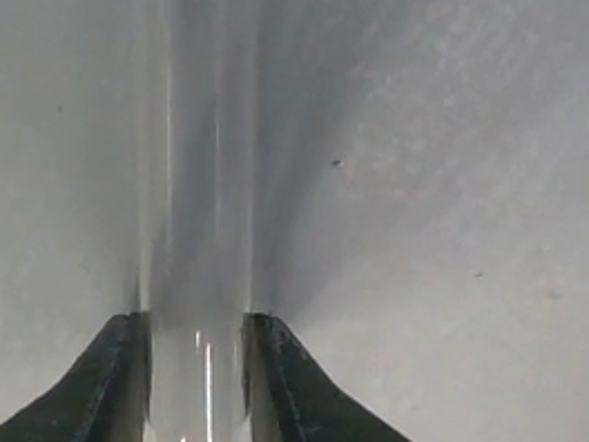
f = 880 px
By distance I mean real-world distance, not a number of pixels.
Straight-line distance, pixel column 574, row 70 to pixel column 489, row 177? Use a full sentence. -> The distance separating pixel column 574, row 70 and pixel column 489, row 177 is roughly 21 millimetres.
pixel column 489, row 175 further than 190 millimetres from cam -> Nope
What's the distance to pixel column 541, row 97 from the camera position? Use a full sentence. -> In camera coordinates, pixel column 541, row 97 has a depth of 146 millimetres.
